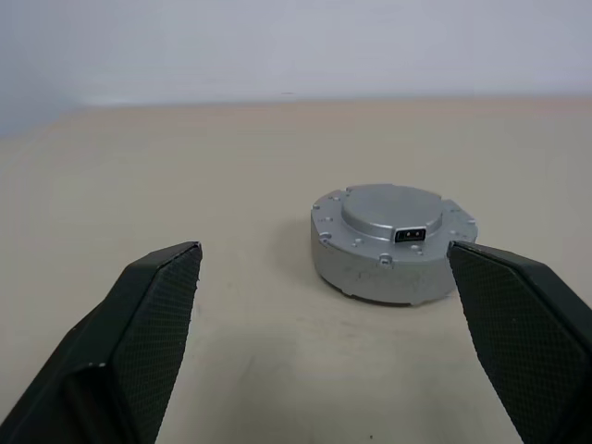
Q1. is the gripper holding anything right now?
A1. no, its fingers are open and nothing is between their tips.

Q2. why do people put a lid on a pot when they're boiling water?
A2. it keeps the heat in so the water boils faster.

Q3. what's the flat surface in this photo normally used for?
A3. putting things on

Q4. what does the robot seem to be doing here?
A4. reaching for an object on the table

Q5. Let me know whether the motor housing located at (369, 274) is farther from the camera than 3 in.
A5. Yes.

